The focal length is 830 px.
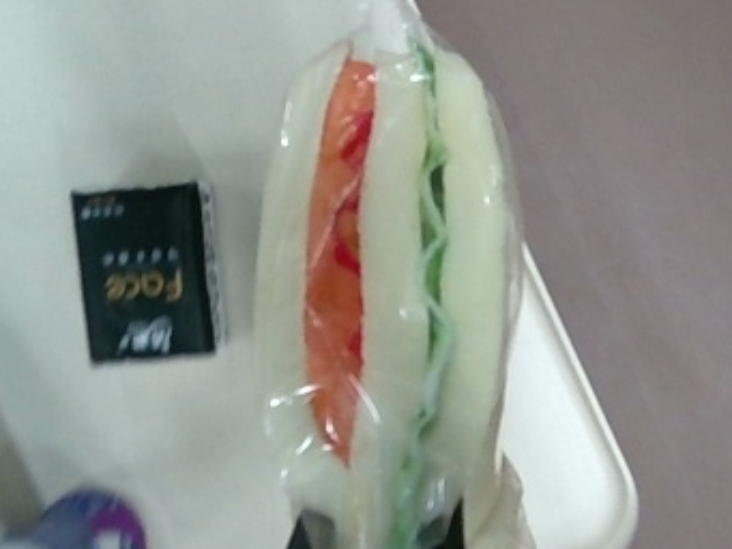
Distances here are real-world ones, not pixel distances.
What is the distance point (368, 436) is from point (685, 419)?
266 millimetres

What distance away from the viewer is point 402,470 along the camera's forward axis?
13.1cm

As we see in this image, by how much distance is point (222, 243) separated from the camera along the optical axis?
37.2cm

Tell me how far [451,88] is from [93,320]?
253mm

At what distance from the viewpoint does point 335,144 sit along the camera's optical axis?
141 mm

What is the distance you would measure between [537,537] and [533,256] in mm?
124

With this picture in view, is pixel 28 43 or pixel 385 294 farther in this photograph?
pixel 28 43

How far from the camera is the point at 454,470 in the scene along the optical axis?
13.4 centimetres

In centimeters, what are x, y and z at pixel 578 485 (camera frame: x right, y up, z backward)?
(9.4, -9.3, -36.0)

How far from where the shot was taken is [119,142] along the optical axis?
1.227 feet

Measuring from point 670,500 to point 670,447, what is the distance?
24mm

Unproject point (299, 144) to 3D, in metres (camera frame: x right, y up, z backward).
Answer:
(-0.011, 0.023, -0.145)

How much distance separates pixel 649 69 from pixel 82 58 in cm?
24.8

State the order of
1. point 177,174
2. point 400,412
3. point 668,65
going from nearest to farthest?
point 400,412 → point 668,65 → point 177,174

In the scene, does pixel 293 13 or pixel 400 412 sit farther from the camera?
pixel 293 13

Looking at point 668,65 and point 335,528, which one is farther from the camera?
point 668,65

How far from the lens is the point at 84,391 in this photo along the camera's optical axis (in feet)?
1.27

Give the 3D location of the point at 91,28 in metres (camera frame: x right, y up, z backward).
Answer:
(-0.120, 0.109, -0.371)

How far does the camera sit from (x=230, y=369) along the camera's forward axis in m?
0.38

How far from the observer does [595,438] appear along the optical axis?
1.173 ft

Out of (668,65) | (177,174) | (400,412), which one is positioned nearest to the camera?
(400,412)

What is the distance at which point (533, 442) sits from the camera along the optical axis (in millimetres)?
361

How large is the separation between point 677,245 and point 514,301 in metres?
0.23
